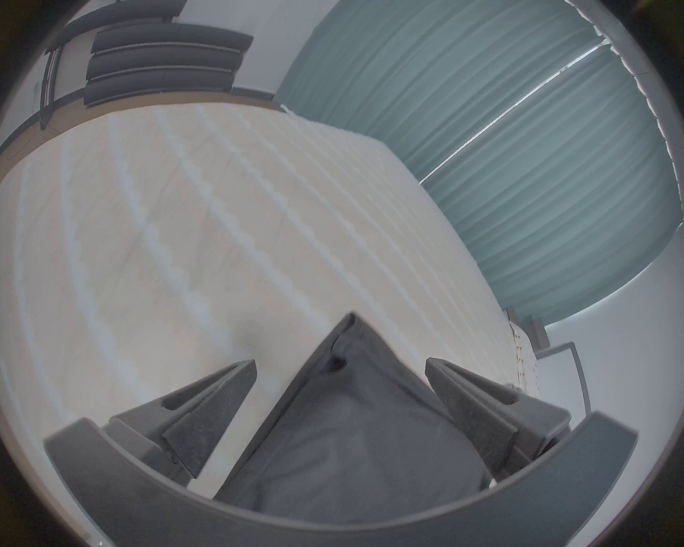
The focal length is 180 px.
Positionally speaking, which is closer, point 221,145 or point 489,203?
point 221,145

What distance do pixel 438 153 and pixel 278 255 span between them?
138.7 centimetres

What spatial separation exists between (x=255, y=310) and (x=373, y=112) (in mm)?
1606

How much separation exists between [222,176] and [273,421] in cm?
26.9

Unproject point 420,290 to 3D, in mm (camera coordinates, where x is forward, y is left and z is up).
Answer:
(355, -158, -35)

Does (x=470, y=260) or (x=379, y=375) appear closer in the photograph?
(x=379, y=375)

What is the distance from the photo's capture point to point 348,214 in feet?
1.04

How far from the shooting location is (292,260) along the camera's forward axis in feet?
0.67

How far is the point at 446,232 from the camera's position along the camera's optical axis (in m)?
0.77

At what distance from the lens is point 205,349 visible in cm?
11.7

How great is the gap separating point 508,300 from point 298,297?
1.83 meters

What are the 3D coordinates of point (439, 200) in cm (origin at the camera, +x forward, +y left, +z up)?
(119.6, -70.5, 53.1)

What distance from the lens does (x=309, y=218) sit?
25.3 centimetres

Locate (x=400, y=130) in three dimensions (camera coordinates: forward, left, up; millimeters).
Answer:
(1096, -424, 1029)

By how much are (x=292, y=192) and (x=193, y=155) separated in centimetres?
15.0

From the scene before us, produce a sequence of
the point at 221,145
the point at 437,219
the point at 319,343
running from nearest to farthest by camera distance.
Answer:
1. the point at 319,343
2. the point at 221,145
3. the point at 437,219

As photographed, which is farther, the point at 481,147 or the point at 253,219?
the point at 481,147

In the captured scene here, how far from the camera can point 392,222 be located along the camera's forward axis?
1.374 feet

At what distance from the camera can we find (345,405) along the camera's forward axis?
0.510 feet

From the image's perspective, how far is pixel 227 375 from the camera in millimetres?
68

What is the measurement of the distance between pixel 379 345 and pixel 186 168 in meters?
0.32

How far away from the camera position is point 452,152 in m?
1.00

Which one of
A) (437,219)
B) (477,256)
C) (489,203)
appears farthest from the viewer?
(477,256)
